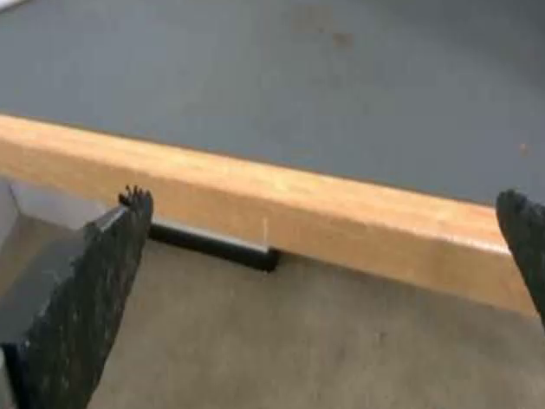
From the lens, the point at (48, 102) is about 10.8 inches away.
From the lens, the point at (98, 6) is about 15.3 inches away.
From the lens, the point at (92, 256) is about 3.7 inches away.
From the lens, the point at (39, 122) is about 10.2 inches away.
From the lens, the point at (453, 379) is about 39.1 inches away.
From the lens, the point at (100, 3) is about 15.6 inches away.
